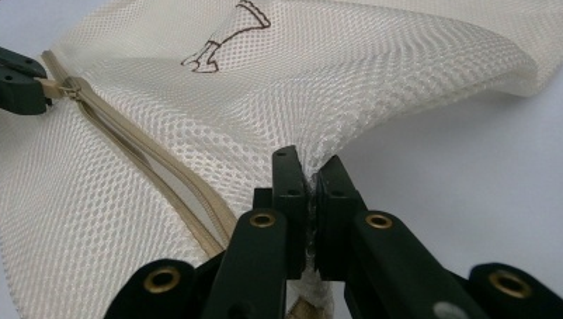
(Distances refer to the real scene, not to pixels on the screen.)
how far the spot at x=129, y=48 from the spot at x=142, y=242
Approximately 9.3 inches.
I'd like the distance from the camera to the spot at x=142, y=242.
Approximately 4.5 inches.
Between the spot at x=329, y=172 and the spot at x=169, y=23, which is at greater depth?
The spot at x=169, y=23.
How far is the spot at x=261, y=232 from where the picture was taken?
Approximately 2.6 inches.
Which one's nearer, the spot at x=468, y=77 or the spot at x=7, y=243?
The spot at x=468, y=77.
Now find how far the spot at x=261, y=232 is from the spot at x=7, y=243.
Approximately 6.7 inches.
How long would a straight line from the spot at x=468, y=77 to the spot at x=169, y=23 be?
Approximately 10.5 inches.
